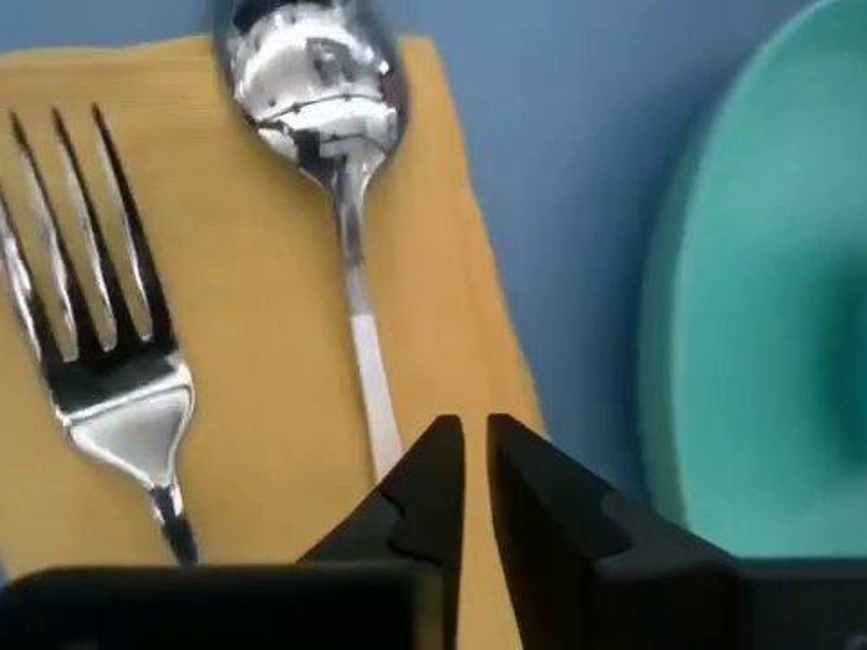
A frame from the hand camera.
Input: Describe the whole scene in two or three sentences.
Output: A fork and a spoon lie side by side on a yellow-orange napkin, which rests on a blue surface. Part of a teal-green rounded dish is visible on the right. The black jaws of a gripper reach in from the bottom edge.
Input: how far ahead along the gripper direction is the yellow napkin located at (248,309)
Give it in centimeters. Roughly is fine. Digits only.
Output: 3
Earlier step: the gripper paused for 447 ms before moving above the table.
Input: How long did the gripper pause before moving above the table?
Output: 447 ms
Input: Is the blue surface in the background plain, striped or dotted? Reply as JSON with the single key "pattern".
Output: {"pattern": "plain"}
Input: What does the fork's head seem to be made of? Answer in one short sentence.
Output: It seems to be made of shiny metal.
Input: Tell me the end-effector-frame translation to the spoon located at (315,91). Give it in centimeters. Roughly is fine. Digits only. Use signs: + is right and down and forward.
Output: (-3, -6, 5)
